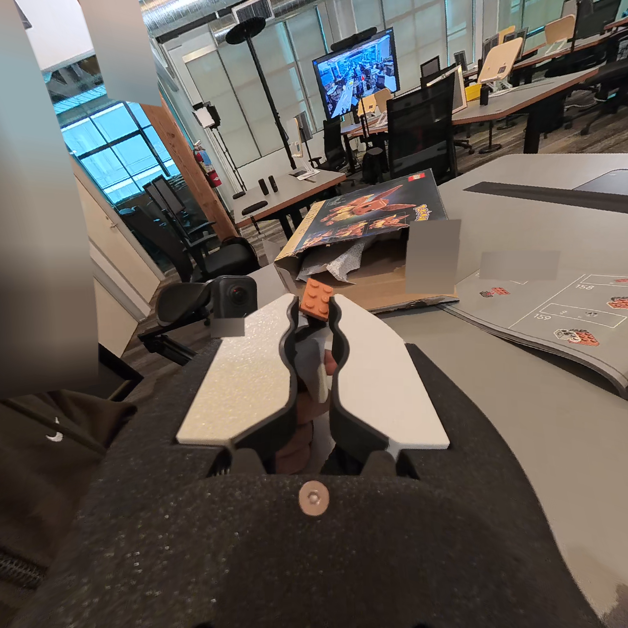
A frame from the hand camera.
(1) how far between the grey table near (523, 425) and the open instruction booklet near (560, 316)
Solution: roughly 0.120 m
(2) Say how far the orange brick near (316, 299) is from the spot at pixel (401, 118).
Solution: roughly 2.180 m
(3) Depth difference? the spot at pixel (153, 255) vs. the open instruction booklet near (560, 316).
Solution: roughly 3.761 m
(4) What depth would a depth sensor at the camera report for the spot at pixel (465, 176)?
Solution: roughly 0.642 m
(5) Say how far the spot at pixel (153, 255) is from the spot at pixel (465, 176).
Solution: roughly 4.417 m
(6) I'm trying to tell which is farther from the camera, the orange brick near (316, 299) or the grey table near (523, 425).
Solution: the grey table
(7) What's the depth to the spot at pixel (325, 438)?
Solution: roughly 0.249 m
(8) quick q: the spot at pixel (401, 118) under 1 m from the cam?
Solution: no
